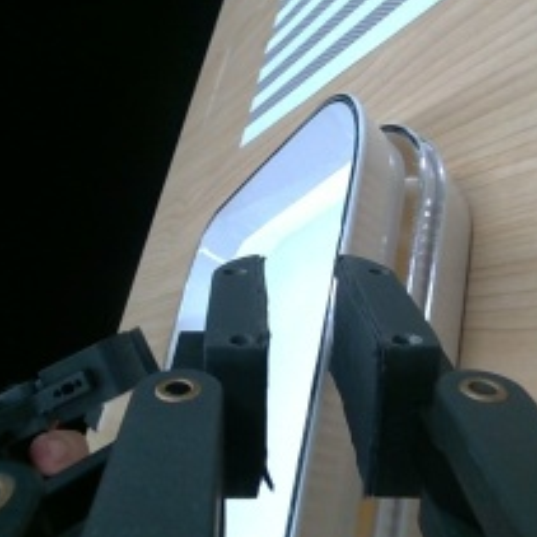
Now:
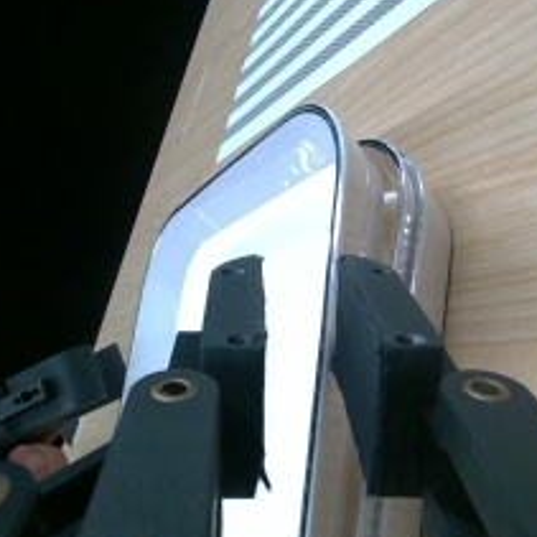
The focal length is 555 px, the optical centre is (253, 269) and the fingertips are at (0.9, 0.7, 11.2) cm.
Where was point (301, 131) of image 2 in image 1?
[330, 121]
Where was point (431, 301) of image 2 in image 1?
[450, 289]
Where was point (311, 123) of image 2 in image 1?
[339, 113]
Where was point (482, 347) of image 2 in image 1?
[503, 335]
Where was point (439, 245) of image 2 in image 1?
[458, 233]
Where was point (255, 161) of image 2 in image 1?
[289, 155]
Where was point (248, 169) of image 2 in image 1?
[282, 164]
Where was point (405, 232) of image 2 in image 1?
[426, 216]
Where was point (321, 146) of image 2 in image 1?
[347, 136]
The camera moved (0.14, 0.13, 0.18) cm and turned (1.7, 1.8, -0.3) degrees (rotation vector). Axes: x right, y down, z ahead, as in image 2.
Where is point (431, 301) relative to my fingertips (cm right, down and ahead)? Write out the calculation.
In image 1: (450, 289)
Lens distortion: small
Corrected for the turn = (450, 289) rotated by (-1.7, -1.8, 0.3) degrees = (431, 306)
Parallax in y = 306 − 301 = 5 px, too small to triangulate
Depth ≈ 12.8 cm
Right of the camera = (x − centre x) × depth / focal length = (431 − 253) × 12.8 / 555 = 4.1 cm
Down from the camera = (y − centre y) × depth / focal length = (301 − 269) × 12.8 / 555 = 0.7 cm
From the fingertips = (right, down, depth) − fingertips = (4.1, 0.7, 12.8) − (0.9, 0.7, 11.2) = (3.2, 0.0, 1.6) cm
Between the fingers? maybe
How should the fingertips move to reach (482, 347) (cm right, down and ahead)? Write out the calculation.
In image 1: (503, 335)
Lens distortion: small
Corrected for the turn = (503, 335) rotated by (-1.7, -1.8, 0.3) degrees = (483, 352)
Parallax in y = 352 − 347 = 5 px, too small to triangulate
Depth ≈ 12.8 cm
Right of the camera = (x − centre x) × depth / focal length = (482 − 253) × 12.8 / 555 = 5.3 cm
Down from the camera = (y − centre y) × depth / focal length = (347 − 269) × 12.8 / 555 = 1.8 cm
From the fingertips = (right, down, depth) − fingertips = (5.3, 1.8, 12.8) − (0.9, 0.7, 11.2) = (4.4, 1.1, 1.6) cm
Between the fingers? maybe
